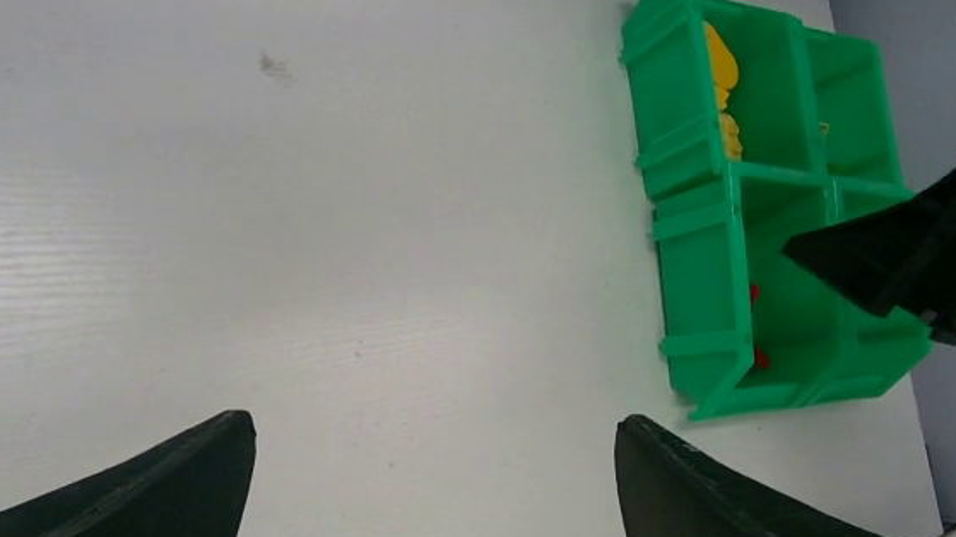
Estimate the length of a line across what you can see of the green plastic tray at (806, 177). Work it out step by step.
True span ≈ 32.6 cm
Edge pixels: (749, 7), (804, 404)
Span in pixels = sqrt((804 - 749)^2 + (404 - 7)^2) = 401 px
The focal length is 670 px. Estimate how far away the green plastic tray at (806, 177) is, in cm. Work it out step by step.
Depth = focal length * true span / span in pixels = 670 * 32.6 / 401 = 54.5 cm
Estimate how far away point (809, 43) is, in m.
0.59
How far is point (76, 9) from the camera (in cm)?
34.3
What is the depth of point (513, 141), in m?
0.47
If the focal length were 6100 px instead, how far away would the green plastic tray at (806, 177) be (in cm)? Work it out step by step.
Depth = focal length * true span / span in pixels = 6100 * 32.6 / 401 = 495.9 cm
